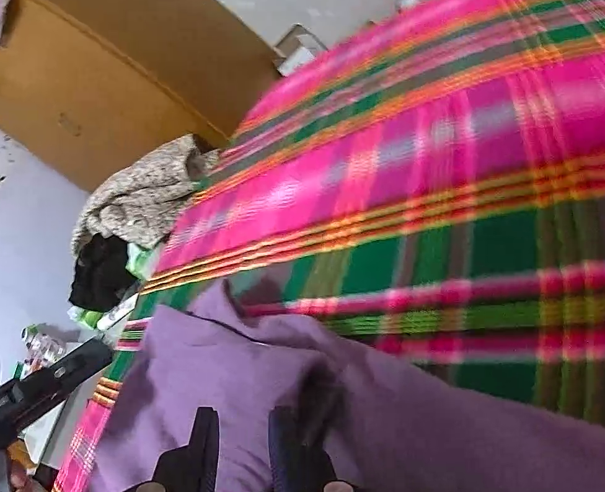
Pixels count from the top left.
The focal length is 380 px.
distance camera pixel x=359, y=471
Measure in cm. Number only.
Answer: 11.7
Which has the larger distance to the camera, pixel x=387, y=36 or pixel x=446, y=109?
Answer: pixel x=387, y=36
Which is closest to the camera between pixel x=324, y=263 and pixel x=195, y=288?
Answer: pixel x=324, y=263
Which one is closer up, pixel x=235, y=446 or pixel x=508, y=134?
Answer: pixel x=235, y=446
